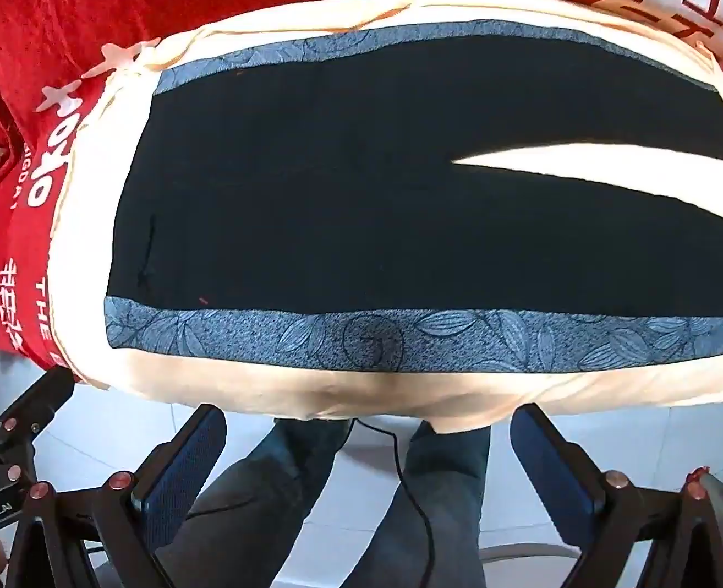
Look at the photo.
Where in the image do you see the cream cloth, and how far from the camera (in centimeters)? Answer can't see it if you can't see it.
(431, 392), 25.8cm
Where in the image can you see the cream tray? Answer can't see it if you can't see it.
can't see it
Distance of the point at (403, 402) from the lens? [centimeters]
Roughly 26.4cm.
how far is it the point at (147, 120) to the point at (100, 426)
[centimeters]
Roughly 138.1cm.
